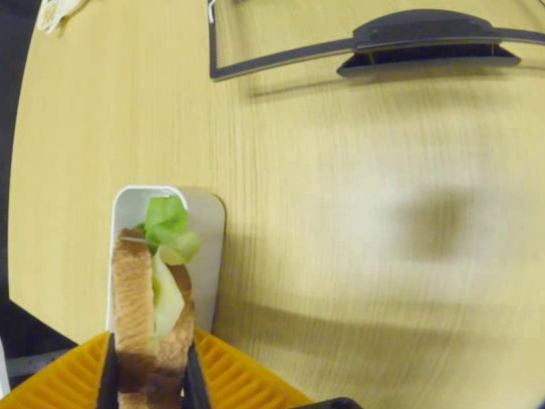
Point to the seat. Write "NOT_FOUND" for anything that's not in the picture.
NOT_FOUND
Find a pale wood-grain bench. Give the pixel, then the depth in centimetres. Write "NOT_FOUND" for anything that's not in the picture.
(x=349, y=221), 19.4 centimeters
